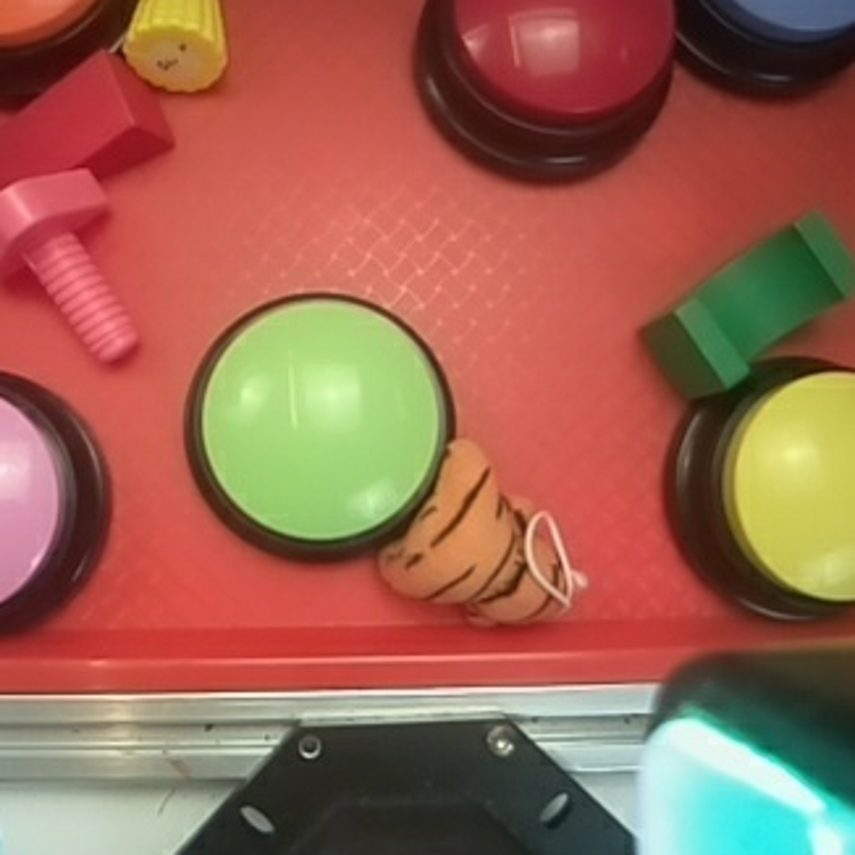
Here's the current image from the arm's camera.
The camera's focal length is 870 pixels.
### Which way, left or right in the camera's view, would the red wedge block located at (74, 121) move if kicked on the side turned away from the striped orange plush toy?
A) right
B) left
A

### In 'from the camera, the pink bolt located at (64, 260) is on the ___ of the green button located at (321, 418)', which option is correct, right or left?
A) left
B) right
A

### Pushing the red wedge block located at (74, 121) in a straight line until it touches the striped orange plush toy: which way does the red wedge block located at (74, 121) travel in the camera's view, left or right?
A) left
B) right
B

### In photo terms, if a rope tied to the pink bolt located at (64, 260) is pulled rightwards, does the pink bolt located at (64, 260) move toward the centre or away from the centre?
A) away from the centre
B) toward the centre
B

